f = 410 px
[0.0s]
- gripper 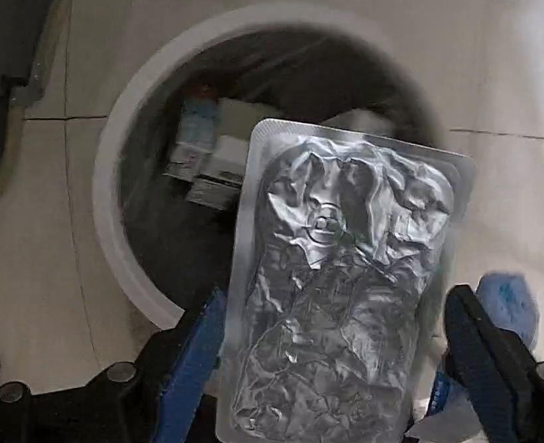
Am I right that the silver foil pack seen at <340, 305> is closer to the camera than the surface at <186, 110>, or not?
yep

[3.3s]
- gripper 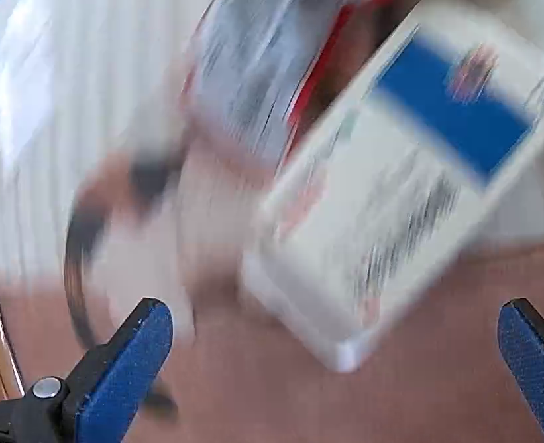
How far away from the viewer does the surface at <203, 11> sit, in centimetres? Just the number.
20.0

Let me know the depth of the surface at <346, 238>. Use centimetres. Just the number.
14.5

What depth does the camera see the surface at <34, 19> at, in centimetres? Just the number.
31.5

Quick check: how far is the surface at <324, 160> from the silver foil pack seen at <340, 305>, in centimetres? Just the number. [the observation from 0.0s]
4.0

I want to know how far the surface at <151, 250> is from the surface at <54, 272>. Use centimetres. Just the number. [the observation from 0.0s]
29.4

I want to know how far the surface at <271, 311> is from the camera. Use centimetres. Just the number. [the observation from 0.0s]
11.6

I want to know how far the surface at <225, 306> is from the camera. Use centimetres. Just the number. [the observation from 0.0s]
11.7

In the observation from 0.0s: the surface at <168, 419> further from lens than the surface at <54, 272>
nope

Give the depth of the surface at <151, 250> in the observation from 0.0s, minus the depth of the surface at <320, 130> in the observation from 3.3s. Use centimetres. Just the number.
14.2

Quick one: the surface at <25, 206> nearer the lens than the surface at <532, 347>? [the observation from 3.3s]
nope

